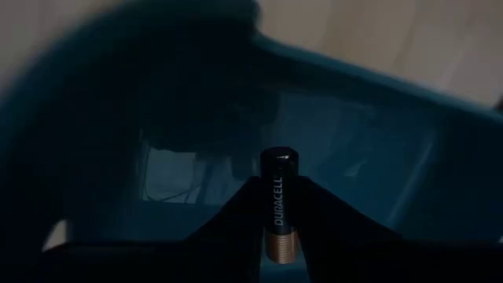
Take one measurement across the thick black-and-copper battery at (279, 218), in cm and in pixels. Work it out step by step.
Actual size ≈ 4.5 cm
Edge pixels: (279, 147), (279, 262)
Size in the image = 262 − 147 = 115 px
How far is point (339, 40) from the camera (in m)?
0.12
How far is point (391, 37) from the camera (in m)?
0.13
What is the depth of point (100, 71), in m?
0.09
